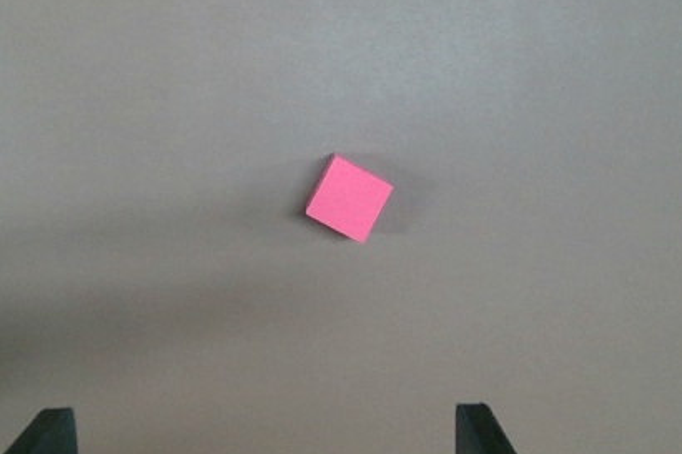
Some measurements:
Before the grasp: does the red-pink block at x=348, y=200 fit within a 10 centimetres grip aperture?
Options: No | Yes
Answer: Yes
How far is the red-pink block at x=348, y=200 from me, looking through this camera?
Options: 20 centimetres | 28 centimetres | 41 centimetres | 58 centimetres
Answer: 58 centimetres
